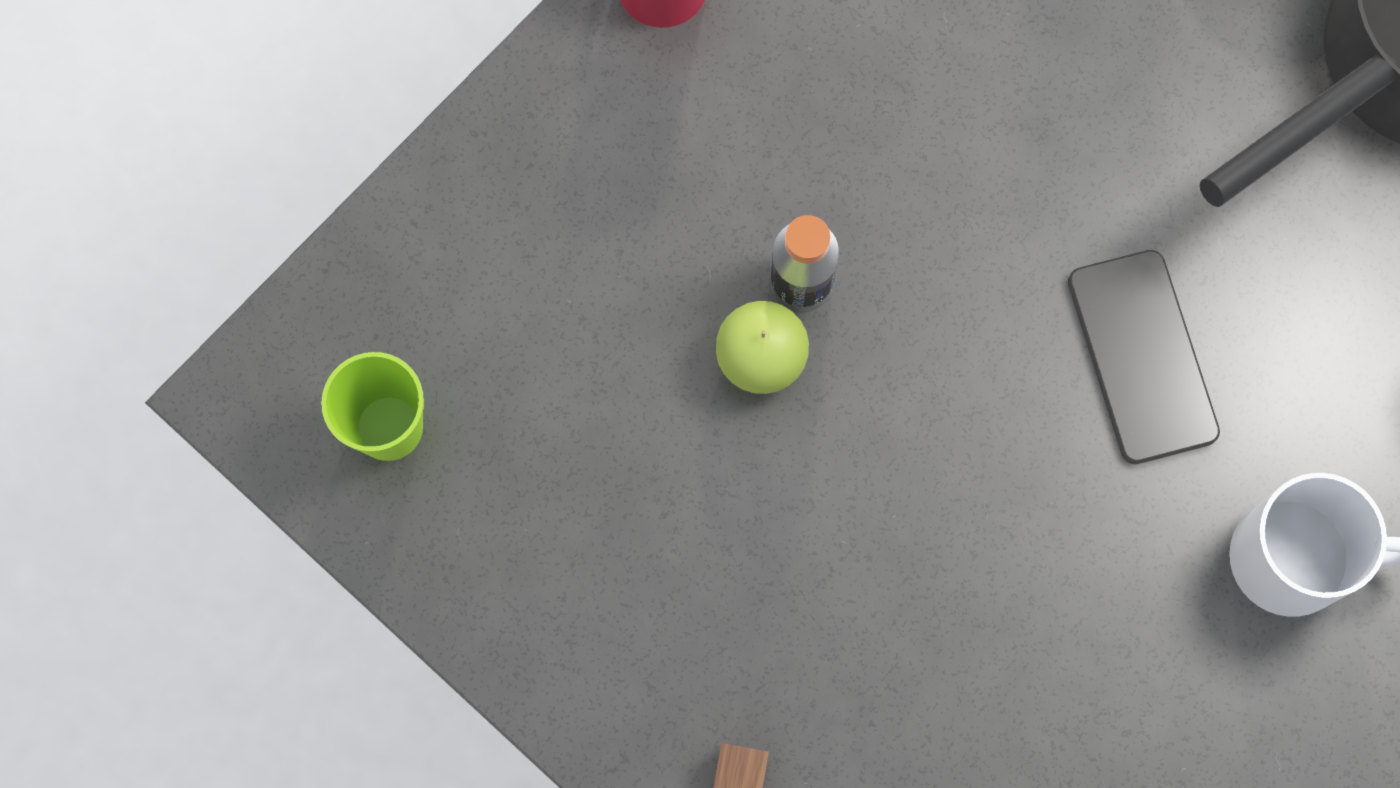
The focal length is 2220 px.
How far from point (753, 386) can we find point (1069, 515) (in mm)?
239

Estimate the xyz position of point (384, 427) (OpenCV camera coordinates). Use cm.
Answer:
(-22.2, 2.4, 156.1)

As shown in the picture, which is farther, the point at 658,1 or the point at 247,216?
the point at 247,216

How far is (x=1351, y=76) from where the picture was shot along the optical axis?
152.1cm

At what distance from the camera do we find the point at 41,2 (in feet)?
8.153

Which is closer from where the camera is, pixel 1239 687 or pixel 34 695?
pixel 1239 687

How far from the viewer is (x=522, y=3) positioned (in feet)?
8.143

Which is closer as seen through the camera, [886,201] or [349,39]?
[886,201]

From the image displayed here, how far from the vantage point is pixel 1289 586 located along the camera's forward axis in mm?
1448

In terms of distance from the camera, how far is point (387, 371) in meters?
1.519

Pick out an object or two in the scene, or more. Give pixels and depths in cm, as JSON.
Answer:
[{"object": "cup", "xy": [375, 405], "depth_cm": 156.5}, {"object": "bottle", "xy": [804, 264], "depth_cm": 149.7}]

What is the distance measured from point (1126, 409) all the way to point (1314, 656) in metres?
0.212

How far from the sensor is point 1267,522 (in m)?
1.542

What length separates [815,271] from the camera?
4.933ft

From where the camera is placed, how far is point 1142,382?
1.562m

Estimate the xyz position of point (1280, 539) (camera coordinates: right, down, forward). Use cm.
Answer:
(40.2, 10.1, 153.9)

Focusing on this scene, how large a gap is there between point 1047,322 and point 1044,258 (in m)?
0.048

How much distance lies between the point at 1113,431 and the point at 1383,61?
0.313 m
